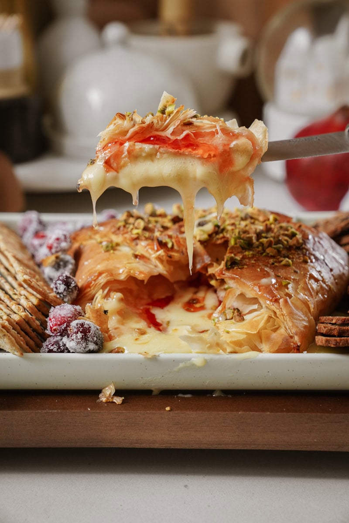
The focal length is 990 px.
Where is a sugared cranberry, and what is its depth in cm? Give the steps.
Location: (83, 337)
Edge pixels: (67, 333), (102, 342)
Size in the image = √((102 - 67)² + (342 - 333)²) = 36 px
Real size ≈ 1.6 cm
Depth = focal length · real size / size in the image = 990 · 1.6 / 36 = 44.0 cm
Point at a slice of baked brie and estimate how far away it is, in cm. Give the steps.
Location: (176, 157)
Edge pixels: (91, 159), (259, 157)
Size in the image = √((259 - 91)² + (159 - 157)²) = 168 px
Real size ≈ 7.6 cm
Depth = focal length · real size / size in the image = 990 · 7.6 / 168 = 44.8 cm
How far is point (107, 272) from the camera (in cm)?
48.3
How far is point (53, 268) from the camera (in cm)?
50.0
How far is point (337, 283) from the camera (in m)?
0.480
